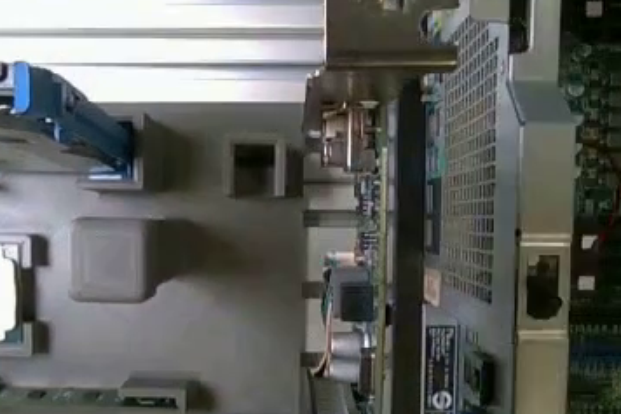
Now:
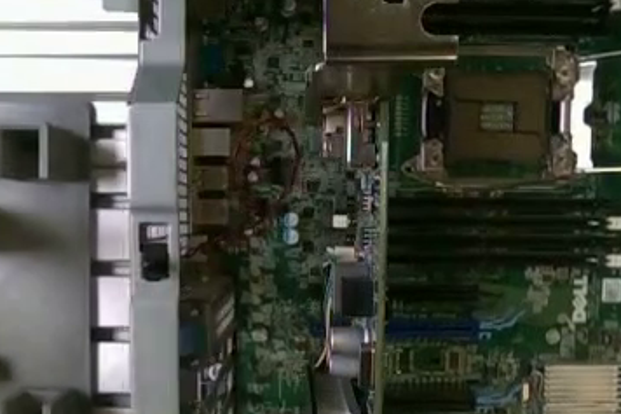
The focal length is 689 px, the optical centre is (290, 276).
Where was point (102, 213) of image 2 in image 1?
[311, 232]
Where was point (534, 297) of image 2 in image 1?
out of view
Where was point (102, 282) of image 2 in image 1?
[309, 304]
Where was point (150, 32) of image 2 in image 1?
[520, 45]
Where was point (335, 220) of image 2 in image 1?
[584, 242]
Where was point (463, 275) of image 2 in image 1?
out of view
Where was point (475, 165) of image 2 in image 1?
out of view
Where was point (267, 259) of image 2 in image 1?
hidden
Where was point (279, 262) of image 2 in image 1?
hidden
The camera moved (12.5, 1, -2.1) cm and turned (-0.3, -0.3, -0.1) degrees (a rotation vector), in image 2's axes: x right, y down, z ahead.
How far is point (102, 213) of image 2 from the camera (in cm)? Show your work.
Match in image 1: (311, 232)
Lens distortion: small
With the camera's turn undone = (311, 232) rotated by (0.3, 0.3, 0.1) degrees = (315, 228)
Parallax in x = 315 − 102 = 213 px
Pixels from centre = 315 − 290 = 25 px
Depth = (focal length × move right − pixels from centre × move ahead) ÷ parallax = (689 × 12.5 − 25 × (-2.1)) ÷ 213 = (8612.5 − (-52.5)) ÷ 213 = 8665 ÷ 213 = 40.7 cm
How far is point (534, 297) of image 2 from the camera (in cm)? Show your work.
Match in image 1: out of view, so can't triangulate
Depth by eye ≈ 38.2 cm
